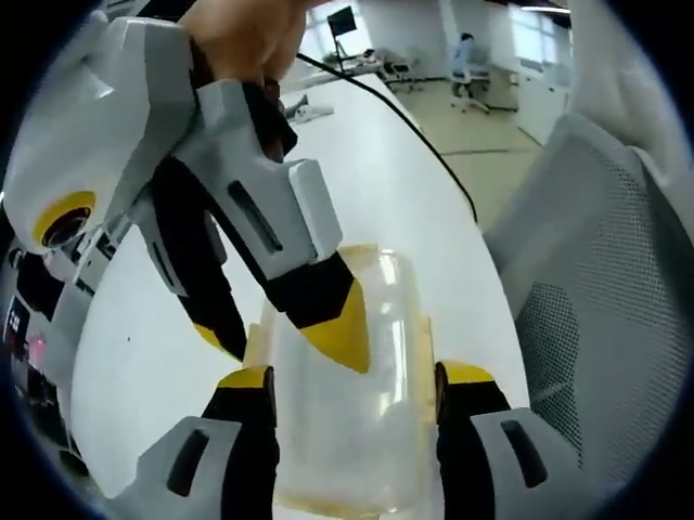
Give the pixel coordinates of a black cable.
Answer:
(426, 146)

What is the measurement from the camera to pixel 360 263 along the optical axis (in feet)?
0.818

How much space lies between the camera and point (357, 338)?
0.091 meters

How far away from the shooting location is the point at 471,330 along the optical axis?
0.592 ft

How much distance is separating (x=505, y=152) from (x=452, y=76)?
1.406 m

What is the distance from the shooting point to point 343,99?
0.777 m

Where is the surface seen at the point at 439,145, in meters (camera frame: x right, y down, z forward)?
(0.821, -1.086, 1.873)

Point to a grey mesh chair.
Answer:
(591,325)

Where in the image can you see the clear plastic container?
[358, 433]

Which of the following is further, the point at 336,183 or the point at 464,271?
the point at 336,183

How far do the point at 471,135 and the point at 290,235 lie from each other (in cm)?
258.3

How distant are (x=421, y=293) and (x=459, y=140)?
90.45 inches

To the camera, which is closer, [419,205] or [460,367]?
[460,367]

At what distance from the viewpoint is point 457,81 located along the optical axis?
2071 millimetres

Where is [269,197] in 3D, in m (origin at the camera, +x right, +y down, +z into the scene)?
(-0.024, -0.018, 0.060)

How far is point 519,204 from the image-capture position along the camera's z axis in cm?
18.7

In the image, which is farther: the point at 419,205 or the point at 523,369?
the point at 419,205

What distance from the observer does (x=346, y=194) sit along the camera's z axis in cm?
33.9

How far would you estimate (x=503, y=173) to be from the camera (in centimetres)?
148.7

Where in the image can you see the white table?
[141, 358]

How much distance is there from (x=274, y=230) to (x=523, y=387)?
0.218 m
